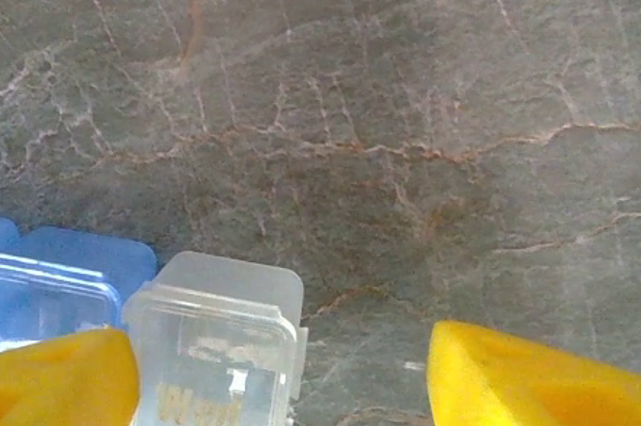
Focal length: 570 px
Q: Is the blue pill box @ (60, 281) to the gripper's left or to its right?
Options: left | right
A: left
